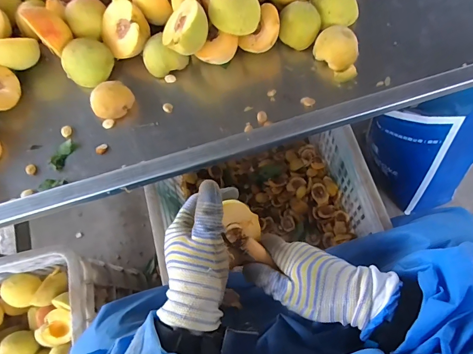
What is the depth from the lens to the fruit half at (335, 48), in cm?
44.8
